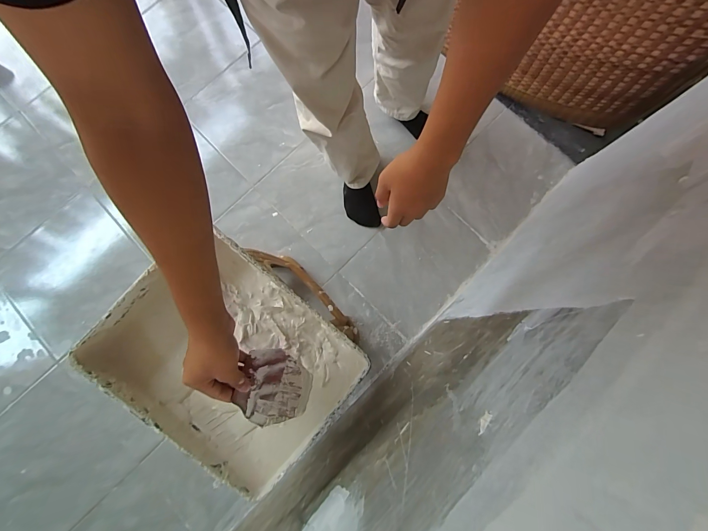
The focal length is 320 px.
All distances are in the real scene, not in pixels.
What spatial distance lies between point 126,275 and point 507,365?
1.12m

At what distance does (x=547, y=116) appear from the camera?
1.10m

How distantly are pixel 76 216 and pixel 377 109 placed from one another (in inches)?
40.87

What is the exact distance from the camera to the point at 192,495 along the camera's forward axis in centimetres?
88.0

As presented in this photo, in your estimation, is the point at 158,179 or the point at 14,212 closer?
the point at 158,179

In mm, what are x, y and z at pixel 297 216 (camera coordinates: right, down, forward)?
(-180, -156, 1022)

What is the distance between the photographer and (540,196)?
3.333 feet

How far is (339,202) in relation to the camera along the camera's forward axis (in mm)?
1042

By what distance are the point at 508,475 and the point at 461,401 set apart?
0.16m

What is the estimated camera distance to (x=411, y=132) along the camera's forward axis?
40.77 inches

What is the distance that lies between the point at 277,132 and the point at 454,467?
106.2 centimetres

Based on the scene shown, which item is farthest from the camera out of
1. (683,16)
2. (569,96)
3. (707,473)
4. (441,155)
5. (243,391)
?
(569,96)

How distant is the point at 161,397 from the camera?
496 millimetres

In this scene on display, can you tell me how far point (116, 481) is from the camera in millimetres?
874

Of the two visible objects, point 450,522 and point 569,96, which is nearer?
point 450,522

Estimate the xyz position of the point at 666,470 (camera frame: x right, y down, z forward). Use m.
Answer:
(0.150, 0.098, 0.154)

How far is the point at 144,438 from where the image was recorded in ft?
2.98

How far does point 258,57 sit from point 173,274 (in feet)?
3.46

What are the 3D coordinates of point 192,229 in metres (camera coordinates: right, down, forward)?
(-0.163, -0.036, 0.324)

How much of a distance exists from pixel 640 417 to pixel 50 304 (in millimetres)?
1355

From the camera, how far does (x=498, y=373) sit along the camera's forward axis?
36.6 centimetres

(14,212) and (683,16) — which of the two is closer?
(683,16)

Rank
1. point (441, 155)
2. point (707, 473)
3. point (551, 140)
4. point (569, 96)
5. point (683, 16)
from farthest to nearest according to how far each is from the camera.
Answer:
1. point (551, 140)
2. point (569, 96)
3. point (683, 16)
4. point (441, 155)
5. point (707, 473)
